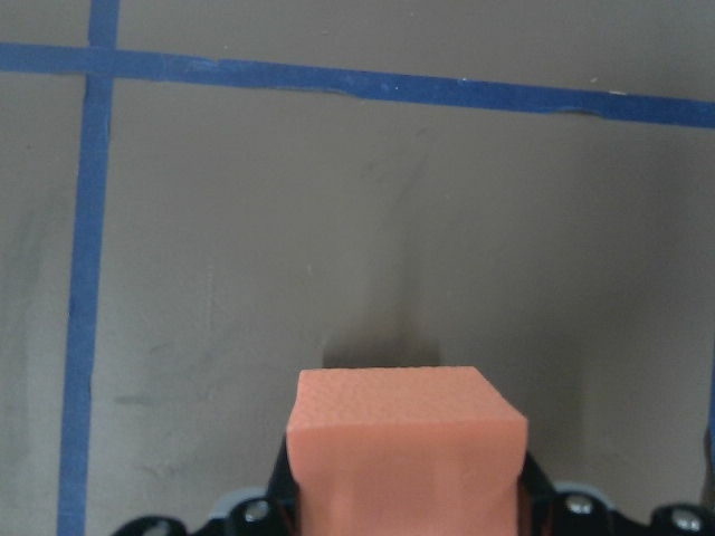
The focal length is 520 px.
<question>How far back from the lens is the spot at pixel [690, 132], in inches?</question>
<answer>7.5 inches.</answer>
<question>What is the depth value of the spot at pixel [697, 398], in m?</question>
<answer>0.193 metres.</answer>
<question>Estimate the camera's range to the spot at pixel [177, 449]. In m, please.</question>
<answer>0.187 metres.</answer>
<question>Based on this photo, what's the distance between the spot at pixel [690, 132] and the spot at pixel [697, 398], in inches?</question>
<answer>3.9 inches.</answer>
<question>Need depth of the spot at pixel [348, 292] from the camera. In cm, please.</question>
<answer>18.7 centimetres.</answer>
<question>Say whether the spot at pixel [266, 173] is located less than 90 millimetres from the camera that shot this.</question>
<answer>No.</answer>
